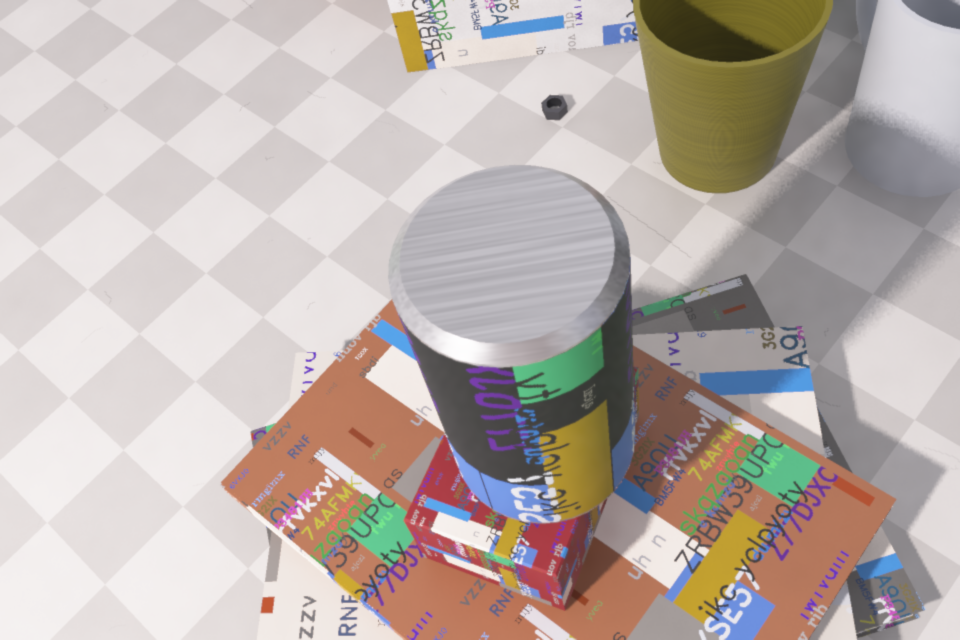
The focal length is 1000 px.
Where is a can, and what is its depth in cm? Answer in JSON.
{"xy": [523, 335], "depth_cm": 25.4}
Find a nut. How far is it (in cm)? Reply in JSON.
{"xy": [552, 103], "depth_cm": 56.5}
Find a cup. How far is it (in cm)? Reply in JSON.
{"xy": [725, 102], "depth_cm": 44.9}
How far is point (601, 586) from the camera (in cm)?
38.3
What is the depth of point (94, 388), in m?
0.510
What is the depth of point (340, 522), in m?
0.412
